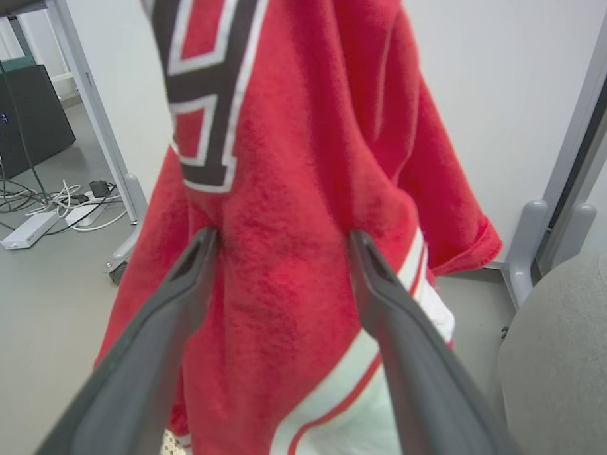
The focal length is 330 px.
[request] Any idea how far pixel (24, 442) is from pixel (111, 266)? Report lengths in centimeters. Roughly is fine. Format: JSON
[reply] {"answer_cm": 41}
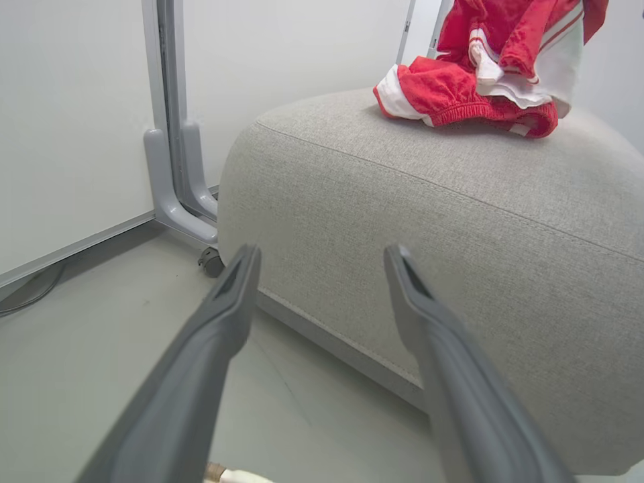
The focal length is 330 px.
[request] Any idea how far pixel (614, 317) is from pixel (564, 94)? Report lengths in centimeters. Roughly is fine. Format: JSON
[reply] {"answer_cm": 24}
